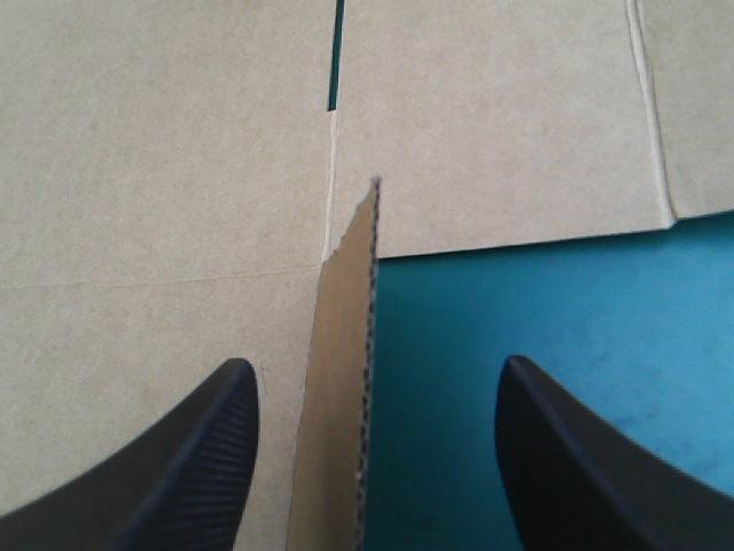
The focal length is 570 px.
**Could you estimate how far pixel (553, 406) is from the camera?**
Somewhere near 3.8 inches.

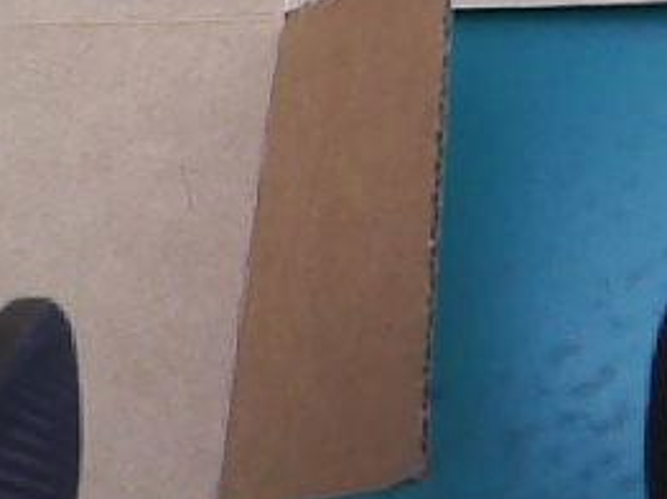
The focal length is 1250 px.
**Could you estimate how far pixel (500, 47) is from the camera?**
Somewhere near 9.8 inches.

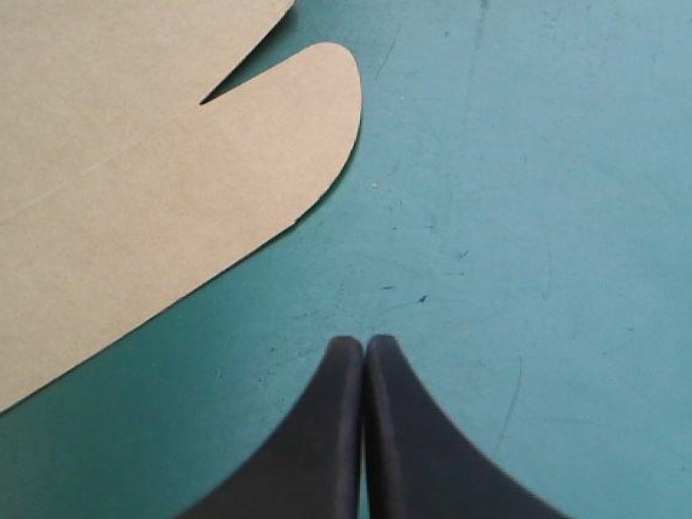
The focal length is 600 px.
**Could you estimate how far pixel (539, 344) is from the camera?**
Somewhere near 11.8 inches.

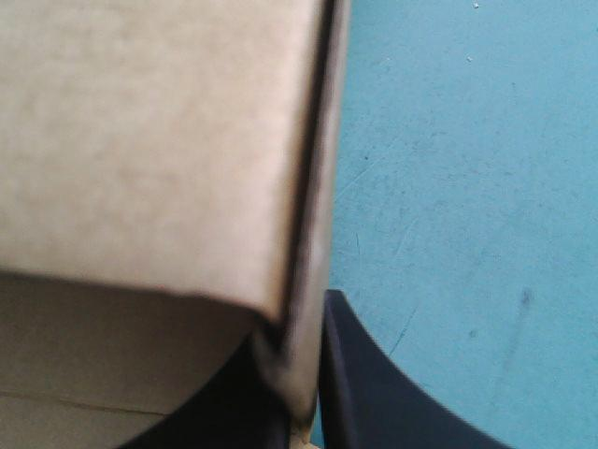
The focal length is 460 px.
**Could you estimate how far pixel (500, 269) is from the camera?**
Somewhere near 10.3 inches.

